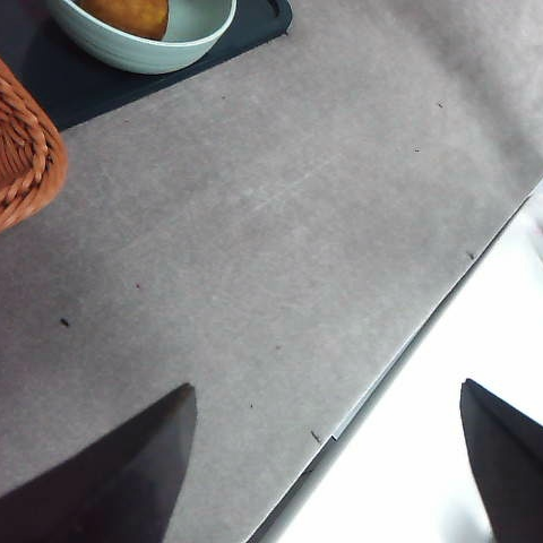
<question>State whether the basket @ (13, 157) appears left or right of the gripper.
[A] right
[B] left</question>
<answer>B</answer>
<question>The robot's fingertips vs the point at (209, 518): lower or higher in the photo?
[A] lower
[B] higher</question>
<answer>B</answer>
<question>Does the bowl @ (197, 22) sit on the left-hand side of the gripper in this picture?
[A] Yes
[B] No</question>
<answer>A</answer>
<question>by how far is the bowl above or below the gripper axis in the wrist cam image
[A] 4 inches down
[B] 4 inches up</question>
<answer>B</answer>
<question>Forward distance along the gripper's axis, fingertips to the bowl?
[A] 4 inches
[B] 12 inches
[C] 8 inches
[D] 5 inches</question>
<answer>B</answer>
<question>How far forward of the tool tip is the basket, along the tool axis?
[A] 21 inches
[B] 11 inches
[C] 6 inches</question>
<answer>C</answer>
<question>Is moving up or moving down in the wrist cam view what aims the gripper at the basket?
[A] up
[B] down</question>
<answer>A</answer>
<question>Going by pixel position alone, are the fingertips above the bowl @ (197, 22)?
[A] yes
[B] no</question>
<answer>B</answer>
